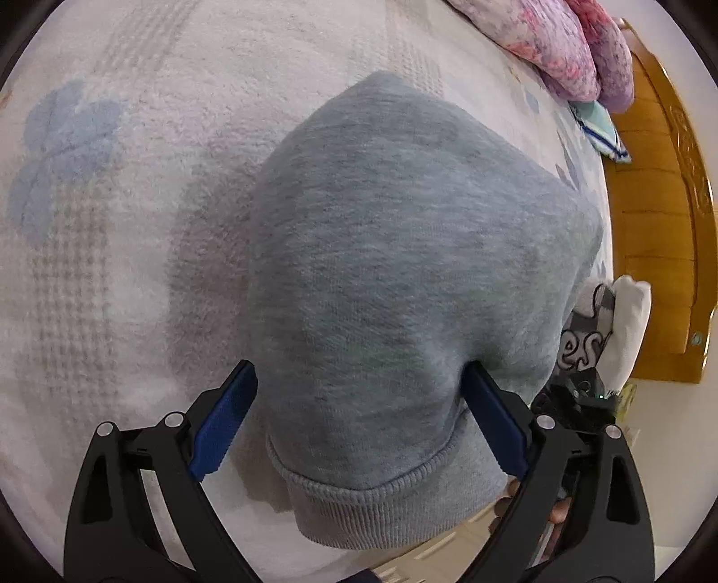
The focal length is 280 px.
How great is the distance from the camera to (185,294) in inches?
4.50

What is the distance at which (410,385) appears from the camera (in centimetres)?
8.4

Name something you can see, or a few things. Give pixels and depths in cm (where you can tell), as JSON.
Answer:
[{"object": "pink floral quilt", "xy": [561, 45]}, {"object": "white printed garment", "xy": [601, 332]}, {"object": "pale fleece bed cover", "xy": [135, 224], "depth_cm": 9.8}, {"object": "wooden headboard", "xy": [660, 224]}, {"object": "ribbed hem", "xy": [382, 507]}, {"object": "grey sweatshirt", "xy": [395, 251], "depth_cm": 7.9}]

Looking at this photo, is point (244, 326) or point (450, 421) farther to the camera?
point (244, 326)

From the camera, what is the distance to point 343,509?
0.277ft

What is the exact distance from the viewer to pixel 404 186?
8.1 cm

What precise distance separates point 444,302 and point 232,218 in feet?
0.348

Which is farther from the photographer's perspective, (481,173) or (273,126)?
(273,126)

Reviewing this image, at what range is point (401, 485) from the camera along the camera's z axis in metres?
0.087

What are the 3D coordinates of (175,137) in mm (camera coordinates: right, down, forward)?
(-95, -78, 102)

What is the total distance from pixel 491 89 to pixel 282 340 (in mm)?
383

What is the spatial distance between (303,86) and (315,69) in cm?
2.0

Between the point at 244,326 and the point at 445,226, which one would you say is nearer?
the point at 445,226

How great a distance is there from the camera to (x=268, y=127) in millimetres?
129

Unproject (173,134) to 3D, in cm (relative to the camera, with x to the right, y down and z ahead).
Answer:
(-9.6, -8.0, 10.2)

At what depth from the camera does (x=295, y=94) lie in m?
0.134

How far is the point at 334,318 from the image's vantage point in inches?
3.08

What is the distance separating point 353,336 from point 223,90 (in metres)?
0.150
